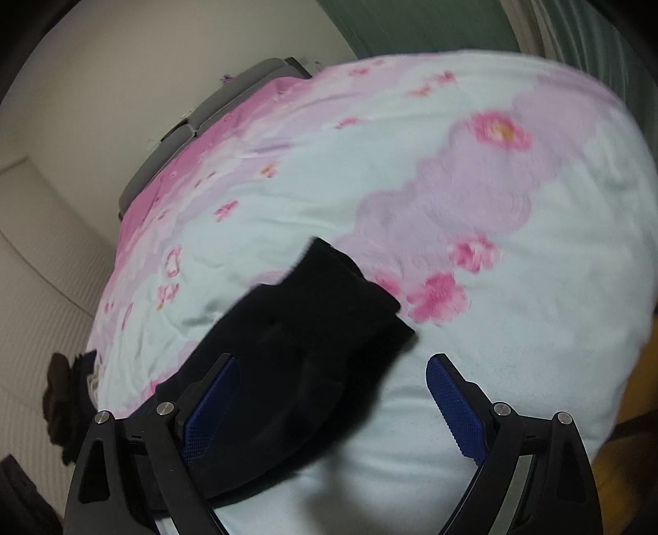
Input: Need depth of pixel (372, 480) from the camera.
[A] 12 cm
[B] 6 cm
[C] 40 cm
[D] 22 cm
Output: A
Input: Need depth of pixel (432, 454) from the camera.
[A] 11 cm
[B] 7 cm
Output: A
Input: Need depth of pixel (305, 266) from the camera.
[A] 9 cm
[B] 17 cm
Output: B
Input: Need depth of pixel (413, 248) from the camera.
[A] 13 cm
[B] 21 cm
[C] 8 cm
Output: B
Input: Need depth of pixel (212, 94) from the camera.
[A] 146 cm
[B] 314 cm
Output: A
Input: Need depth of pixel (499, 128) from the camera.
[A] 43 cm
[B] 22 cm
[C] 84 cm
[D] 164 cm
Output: B
